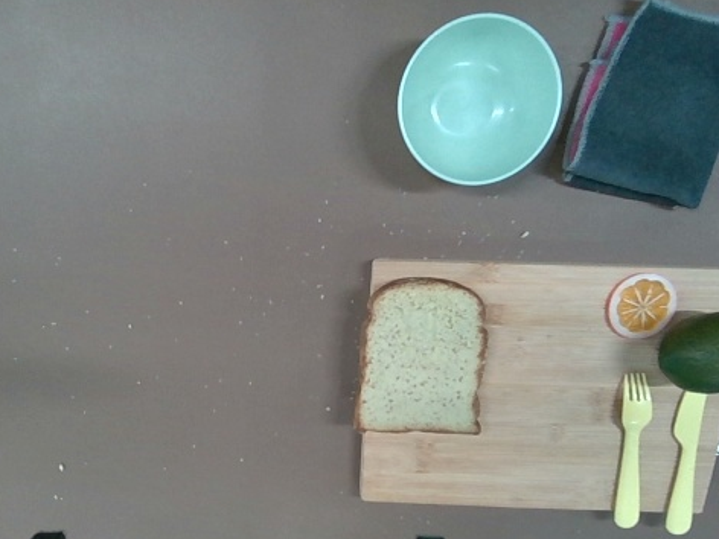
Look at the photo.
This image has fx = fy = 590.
What gripper opening do I need for the orange slice? A rough figure will do.
57 mm
Compute the depth of the cutting board at (544, 451) in camera coordinates. A rough figure will do.
552 mm
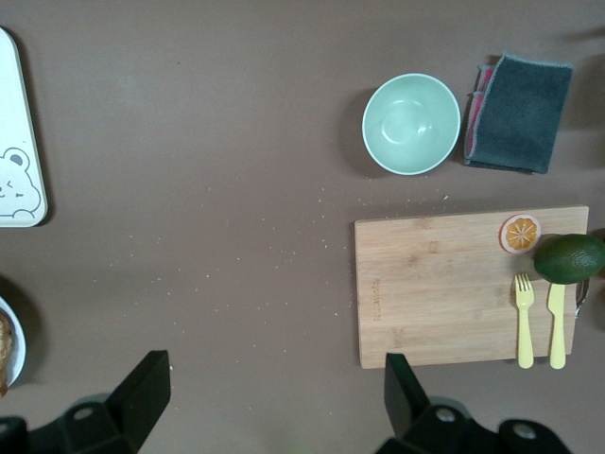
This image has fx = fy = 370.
Compute the depth of the cutting board at (436, 290) in camera coordinates. A rough figure will do.
538 mm
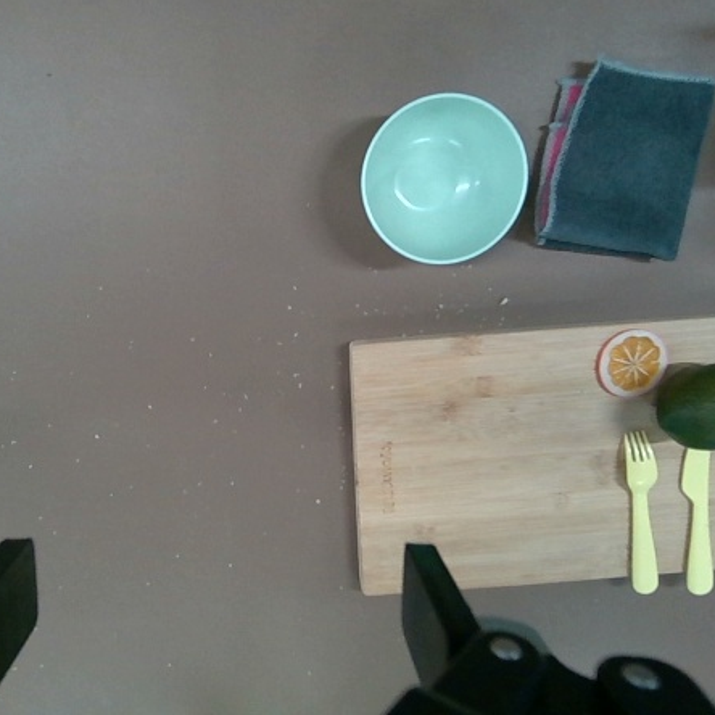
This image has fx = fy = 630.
Compute the depth of the cutting board in camera coordinates. A rough figure will do.
529 mm
